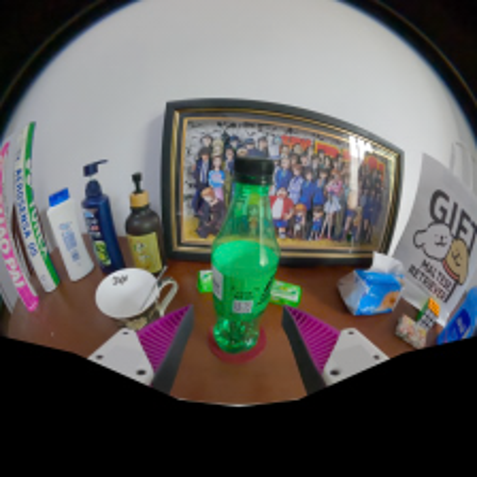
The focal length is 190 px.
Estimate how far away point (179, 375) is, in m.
0.191
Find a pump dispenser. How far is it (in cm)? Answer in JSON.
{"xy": [143, 224], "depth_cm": 30.3}
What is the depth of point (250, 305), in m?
0.166
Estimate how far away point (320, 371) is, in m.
0.063
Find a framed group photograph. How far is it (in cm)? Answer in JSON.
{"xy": [335, 190], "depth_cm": 37.6}
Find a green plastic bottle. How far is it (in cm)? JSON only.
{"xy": [245, 250], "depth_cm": 14.7}
